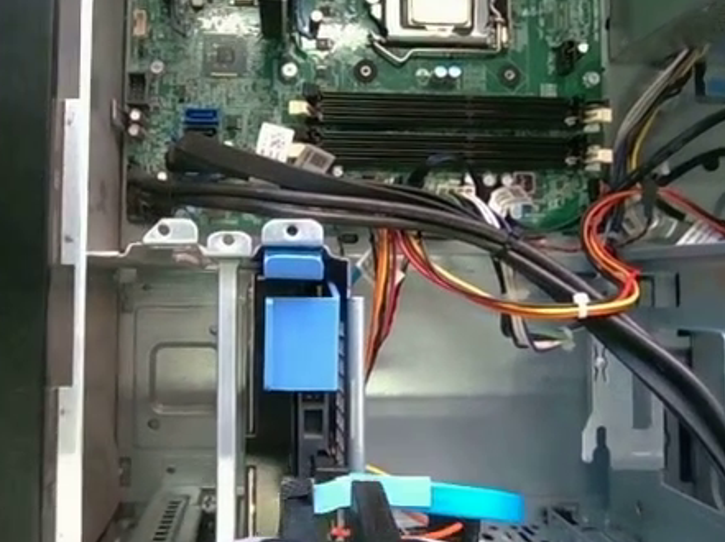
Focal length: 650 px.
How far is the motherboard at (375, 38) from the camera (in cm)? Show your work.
Real size ≈ 24.6 cm
Opposite edges: (129, 38), (602, 38)
Apparent size = 602 - 129 = 473 px
Distance from the camera = focal length · real size / apparent size = 650 · 24.6 / 473 = 33.8 cm
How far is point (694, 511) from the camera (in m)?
0.266
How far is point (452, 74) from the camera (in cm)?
33.1
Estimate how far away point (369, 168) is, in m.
0.324
